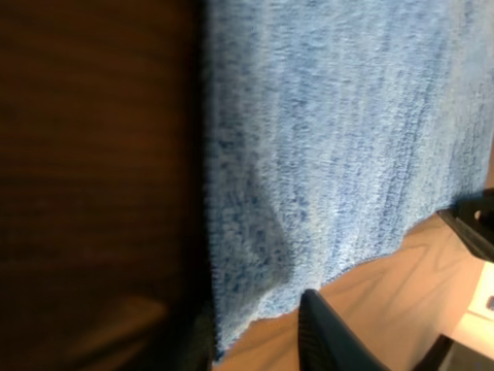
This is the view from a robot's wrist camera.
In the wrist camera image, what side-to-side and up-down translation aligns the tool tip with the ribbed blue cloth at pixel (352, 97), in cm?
Right 3.6cm, up 4.8cm

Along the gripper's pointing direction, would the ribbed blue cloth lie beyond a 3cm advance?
Yep

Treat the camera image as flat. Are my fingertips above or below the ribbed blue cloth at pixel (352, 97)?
Below

